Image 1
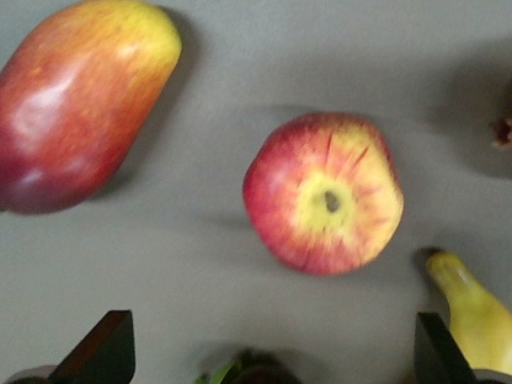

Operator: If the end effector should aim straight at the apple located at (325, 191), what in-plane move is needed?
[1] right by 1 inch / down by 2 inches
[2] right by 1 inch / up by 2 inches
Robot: 2
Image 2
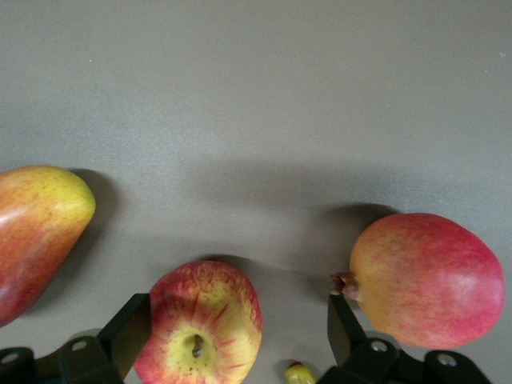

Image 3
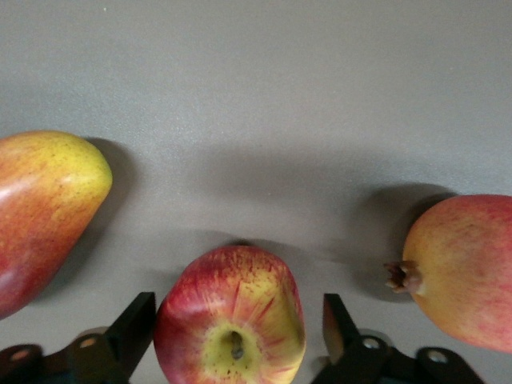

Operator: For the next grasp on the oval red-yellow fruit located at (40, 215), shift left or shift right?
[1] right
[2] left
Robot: 2
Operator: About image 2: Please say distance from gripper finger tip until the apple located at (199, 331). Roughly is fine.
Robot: 1 inch
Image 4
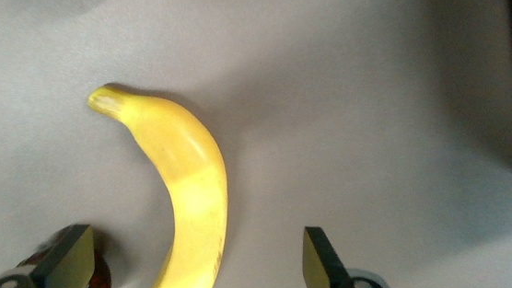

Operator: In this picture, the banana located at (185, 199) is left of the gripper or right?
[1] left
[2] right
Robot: 1
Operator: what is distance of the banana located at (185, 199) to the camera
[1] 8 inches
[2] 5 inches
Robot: 1
